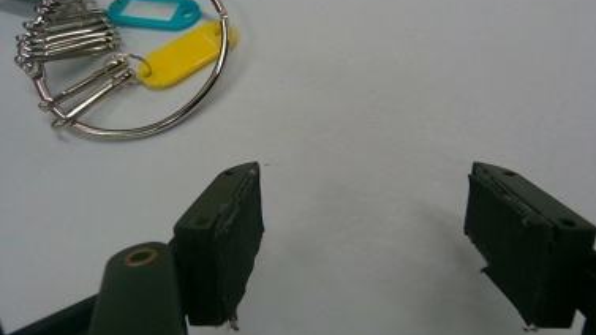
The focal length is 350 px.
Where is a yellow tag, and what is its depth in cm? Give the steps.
Pixel: (181, 59)
Endpoints: (142, 80), (218, 37)
Span in pixels = √((218 - 142)² + (80 - 37)²) = 87 px
Actual span ≈ 3.9 cm
Distance = focal length × actual span / span in pixels = 350 × 3.9 / 87 = 15.7 cm
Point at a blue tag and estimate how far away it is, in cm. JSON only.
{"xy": [185, 18], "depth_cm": 17.0}
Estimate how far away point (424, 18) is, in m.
0.165
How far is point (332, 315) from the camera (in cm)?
10.6
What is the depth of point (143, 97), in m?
0.149
